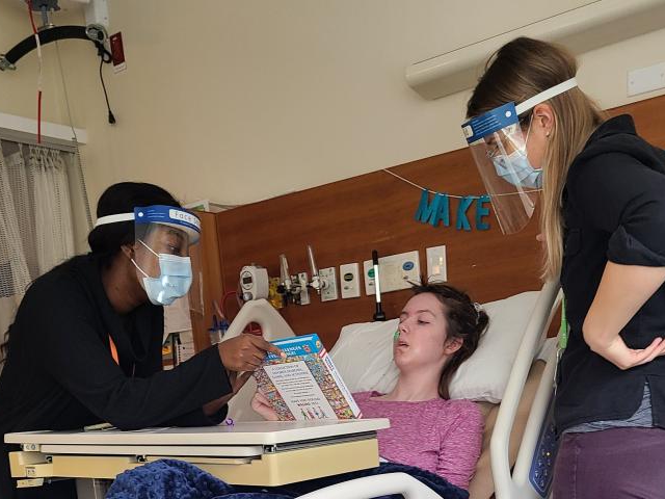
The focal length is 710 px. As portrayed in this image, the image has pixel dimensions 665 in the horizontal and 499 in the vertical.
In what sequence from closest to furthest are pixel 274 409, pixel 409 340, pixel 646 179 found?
pixel 646 179 < pixel 274 409 < pixel 409 340

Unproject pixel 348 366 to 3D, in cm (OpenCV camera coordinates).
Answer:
(6, 42, 255)

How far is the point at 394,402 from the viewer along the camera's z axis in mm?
2229

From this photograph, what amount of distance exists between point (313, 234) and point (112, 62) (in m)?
1.76

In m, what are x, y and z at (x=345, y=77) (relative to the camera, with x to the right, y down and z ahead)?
(0.06, -0.73, 3.02)

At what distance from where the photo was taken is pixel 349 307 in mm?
2937

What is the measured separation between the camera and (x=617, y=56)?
236 centimetres

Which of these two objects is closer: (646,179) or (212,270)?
(646,179)

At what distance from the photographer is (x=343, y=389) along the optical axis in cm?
161

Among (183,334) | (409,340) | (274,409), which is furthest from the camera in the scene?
(183,334)

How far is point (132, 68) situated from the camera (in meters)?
3.86

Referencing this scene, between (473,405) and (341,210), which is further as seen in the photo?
(341,210)

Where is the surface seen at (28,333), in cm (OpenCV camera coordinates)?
(-76, 21, 178)

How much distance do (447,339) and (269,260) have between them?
112cm

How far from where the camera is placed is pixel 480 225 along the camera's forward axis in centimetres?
259

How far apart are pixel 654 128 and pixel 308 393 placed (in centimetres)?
141

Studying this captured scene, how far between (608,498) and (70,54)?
389cm

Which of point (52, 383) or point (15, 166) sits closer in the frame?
point (52, 383)

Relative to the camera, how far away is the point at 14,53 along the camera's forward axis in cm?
377

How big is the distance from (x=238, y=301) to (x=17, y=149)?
61.8 inches

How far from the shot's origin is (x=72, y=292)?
1776 mm

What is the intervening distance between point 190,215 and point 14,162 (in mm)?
2269

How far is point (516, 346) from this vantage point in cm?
220
